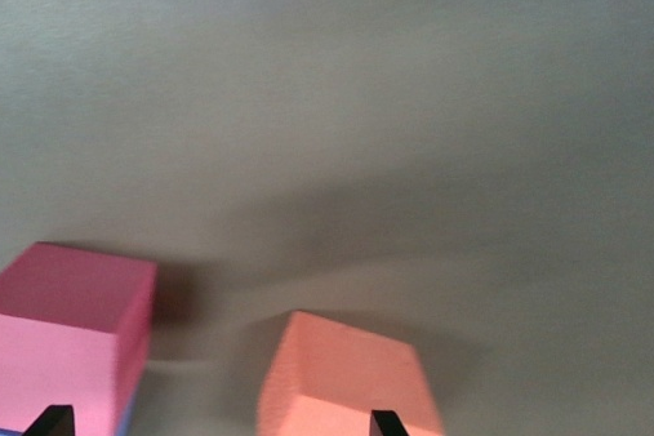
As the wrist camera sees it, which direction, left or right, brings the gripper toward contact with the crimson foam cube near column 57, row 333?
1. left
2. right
1
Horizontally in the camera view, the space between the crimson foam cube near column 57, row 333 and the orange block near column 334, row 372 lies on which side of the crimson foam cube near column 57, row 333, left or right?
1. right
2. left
1
